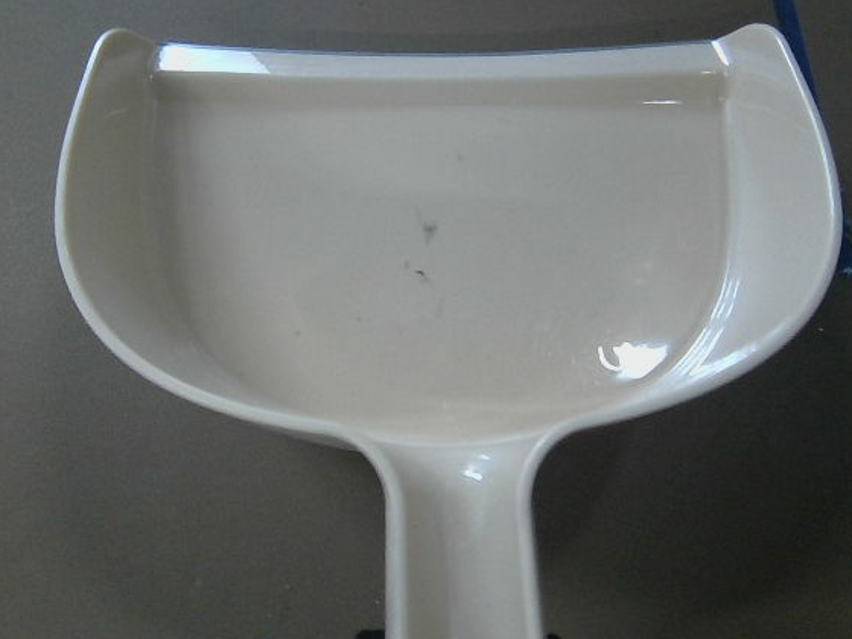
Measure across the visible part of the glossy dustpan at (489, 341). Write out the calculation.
True size ≈ 19.4 cm
Endpoints: (106, 344), (786, 339)
Size in the image = √((786 − 106)² + (344 − 339)²) = 680 px
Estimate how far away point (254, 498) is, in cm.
25.3
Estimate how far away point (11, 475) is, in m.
0.251
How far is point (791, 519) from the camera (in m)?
0.262
